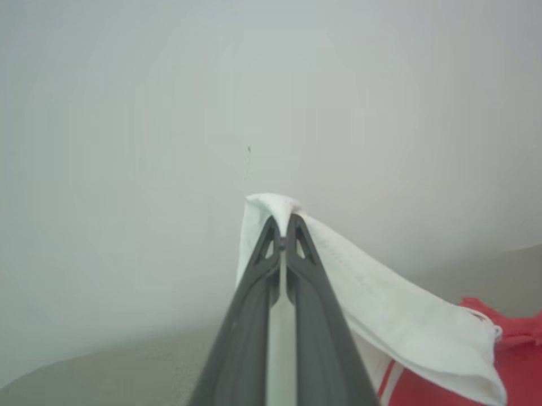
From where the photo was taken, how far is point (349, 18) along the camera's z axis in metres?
0.485

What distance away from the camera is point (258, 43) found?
0.468 metres

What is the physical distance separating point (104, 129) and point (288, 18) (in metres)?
0.359

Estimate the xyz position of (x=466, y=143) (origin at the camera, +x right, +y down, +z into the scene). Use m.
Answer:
(0.440, -0.135, 0.598)

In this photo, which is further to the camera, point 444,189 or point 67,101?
point 444,189

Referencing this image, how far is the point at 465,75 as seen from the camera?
1.822 ft

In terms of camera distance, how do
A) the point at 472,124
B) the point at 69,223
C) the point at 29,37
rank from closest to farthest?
the point at 29,37, the point at 69,223, the point at 472,124

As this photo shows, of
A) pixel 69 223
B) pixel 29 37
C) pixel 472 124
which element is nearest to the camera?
pixel 29 37

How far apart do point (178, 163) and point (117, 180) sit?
10.9 cm

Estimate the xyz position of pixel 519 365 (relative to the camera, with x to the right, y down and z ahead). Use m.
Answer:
(0.272, 0.178, 0.268)

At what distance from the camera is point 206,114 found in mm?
483

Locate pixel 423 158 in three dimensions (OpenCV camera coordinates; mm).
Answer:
(333, -97, 587)

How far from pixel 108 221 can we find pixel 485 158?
0.819 meters

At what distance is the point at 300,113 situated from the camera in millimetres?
513

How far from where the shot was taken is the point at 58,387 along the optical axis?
1.003 ft

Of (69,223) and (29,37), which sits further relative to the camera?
(69,223)

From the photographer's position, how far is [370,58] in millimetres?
510

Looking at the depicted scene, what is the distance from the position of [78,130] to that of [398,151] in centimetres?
59.3

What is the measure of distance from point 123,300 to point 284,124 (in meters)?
0.456

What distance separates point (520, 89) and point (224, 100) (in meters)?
0.662

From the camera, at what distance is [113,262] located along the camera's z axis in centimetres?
51.4

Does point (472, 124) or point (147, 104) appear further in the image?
point (472, 124)

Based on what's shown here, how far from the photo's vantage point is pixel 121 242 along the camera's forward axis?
0.508 meters
